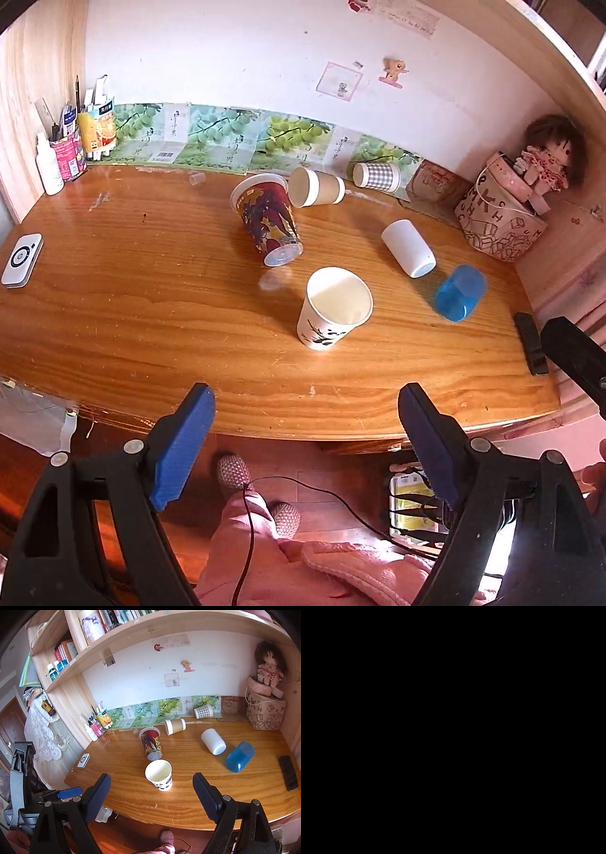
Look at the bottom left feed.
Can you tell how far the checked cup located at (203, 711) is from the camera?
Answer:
19.6 in
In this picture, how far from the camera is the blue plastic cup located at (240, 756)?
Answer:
10.8 in
